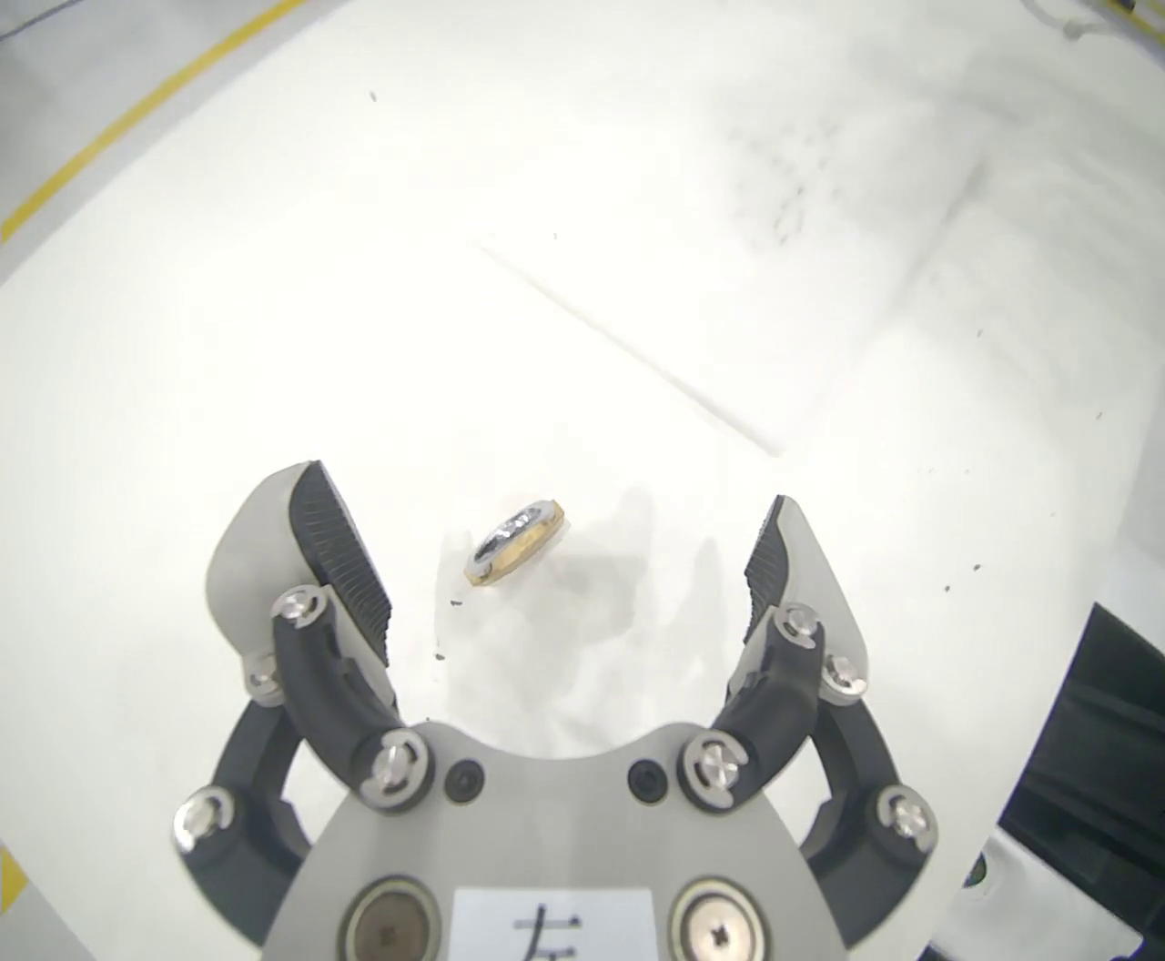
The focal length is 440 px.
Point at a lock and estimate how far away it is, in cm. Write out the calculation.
Location: (515, 539)
Edge pixels: (466, 577), (561, 508)
Size in pixels = sqrt((561 - 466)^2 + (577 - 508)^2) = 117 px
Actual size ≈ 5.1 cm
Distance from the camera = focal length * actual size / size in pixels = 440 * 5.1 / 117 = 19.2 cm
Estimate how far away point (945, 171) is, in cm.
25.8
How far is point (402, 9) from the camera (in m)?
0.28
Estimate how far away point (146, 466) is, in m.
0.20
